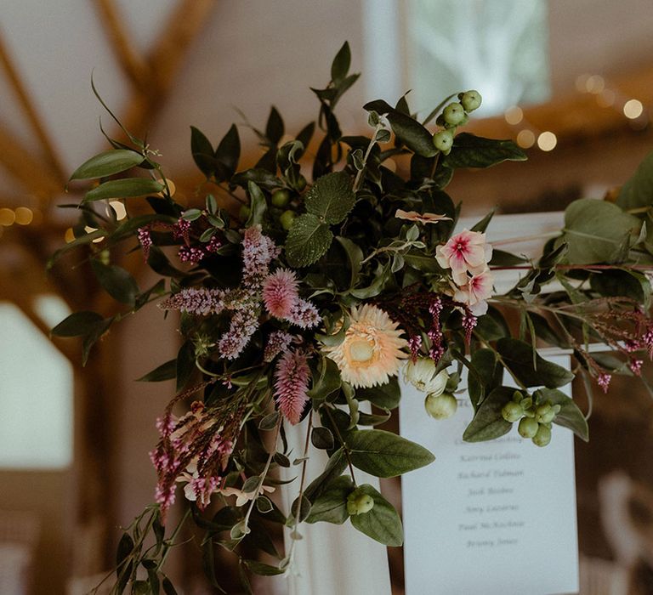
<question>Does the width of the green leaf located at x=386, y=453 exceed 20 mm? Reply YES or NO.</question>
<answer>YES</answer>
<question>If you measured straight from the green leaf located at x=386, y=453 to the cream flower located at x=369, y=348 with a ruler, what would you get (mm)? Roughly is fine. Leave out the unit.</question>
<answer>76</answer>
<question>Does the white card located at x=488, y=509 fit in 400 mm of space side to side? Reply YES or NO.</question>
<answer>YES</answer>
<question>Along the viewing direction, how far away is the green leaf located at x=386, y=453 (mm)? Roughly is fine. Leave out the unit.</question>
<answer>522</answer>
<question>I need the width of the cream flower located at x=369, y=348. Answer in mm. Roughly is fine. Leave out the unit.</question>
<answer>56</answer>
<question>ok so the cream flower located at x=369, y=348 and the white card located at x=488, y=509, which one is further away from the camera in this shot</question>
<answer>white card</answer>
